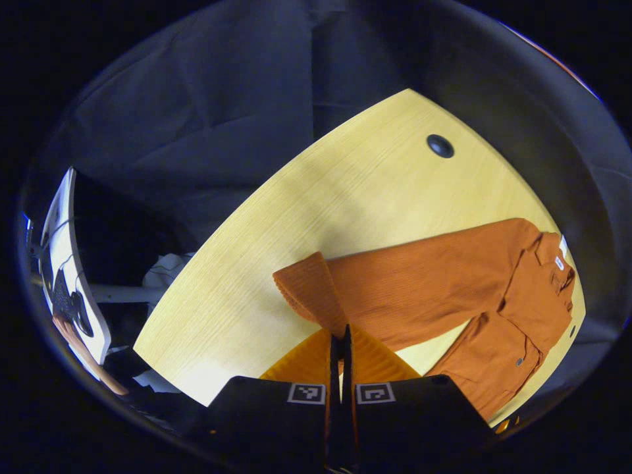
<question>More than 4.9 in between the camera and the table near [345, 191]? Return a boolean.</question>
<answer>True</answer>
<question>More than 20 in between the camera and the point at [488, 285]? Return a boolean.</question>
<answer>False</answer>
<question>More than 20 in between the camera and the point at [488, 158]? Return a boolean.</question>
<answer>False</answer>
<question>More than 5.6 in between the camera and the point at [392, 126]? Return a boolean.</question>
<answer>True</answer>
